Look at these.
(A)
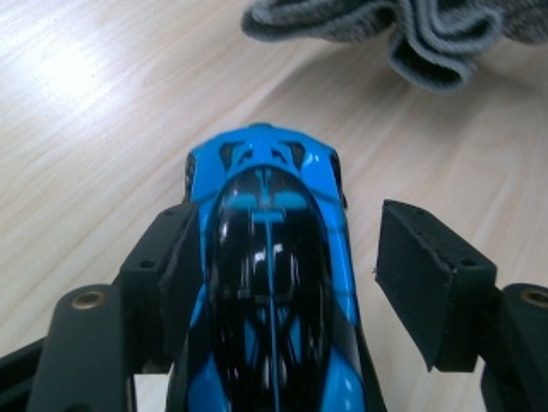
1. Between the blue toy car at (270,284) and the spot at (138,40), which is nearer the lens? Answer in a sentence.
Between the spot at (138,40) and the blue toy car at (270,284), the lens is nearest to the blue toy car at (270,284).
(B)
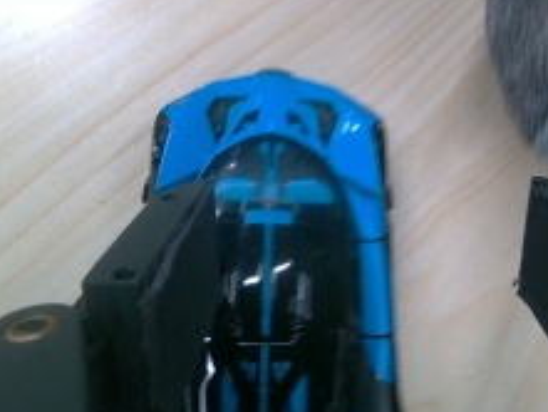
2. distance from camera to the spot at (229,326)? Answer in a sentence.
Measured from the camera, the spot at (229,326) is 11.9 centimeters away.
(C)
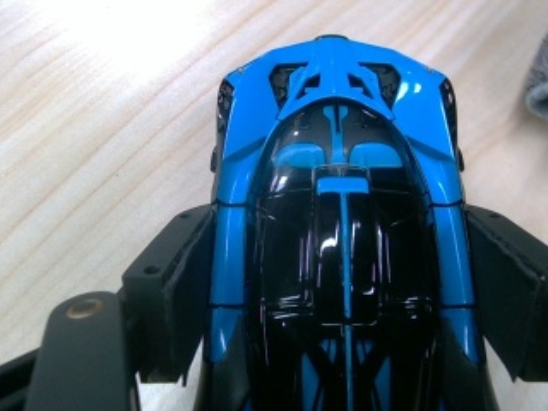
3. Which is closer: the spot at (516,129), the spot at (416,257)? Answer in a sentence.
Checking the spot at (516,129) against the spot at (416,257), the one with less depth is the spot at (416,257).
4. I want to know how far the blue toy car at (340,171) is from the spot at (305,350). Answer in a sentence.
The spot at (305,350) lies at a distance from the blue toy car at (340,171) of about 3.8 centimeters.
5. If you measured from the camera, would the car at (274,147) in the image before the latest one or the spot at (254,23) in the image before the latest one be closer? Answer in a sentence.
Of the two, the car at (274,147) in the image before the latest one and the spot at (254,23) in the image before the latest one, the one nearest the camera is the car at (274,147) in the image before the latest one.
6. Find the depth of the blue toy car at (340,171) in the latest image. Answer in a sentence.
The camera sees the blue toy car at (340,171) in the latest image at a depth of 8.1 centimeters.
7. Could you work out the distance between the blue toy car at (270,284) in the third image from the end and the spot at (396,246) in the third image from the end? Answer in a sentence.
From the blue toy car at (270,284) in the third image from the end to the spot at (396,246) in the third image from the end it is 3.7 centimeters.
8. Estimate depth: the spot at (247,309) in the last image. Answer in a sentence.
The z-distance from the camera to the spot at (247,309) in the last image is 7.8 centimeters.
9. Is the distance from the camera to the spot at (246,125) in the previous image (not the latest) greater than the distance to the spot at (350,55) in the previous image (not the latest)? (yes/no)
no
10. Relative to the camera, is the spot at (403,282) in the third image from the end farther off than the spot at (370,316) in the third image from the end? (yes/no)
no
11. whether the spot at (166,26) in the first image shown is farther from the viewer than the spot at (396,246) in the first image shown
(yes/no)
yes
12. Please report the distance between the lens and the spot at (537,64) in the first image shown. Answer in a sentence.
The photo places the spot at (537,64) in the first image shown at a depth of 24.1 centimeters.
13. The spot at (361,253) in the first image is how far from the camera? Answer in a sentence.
From where the picture was taken, the spot at (361,253) in the first image is about 16.8 centimeters away.
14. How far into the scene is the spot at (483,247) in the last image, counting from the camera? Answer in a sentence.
In camera coordinates, the spot at (483,247) in the last image has a depth of 7.3 centimeters.
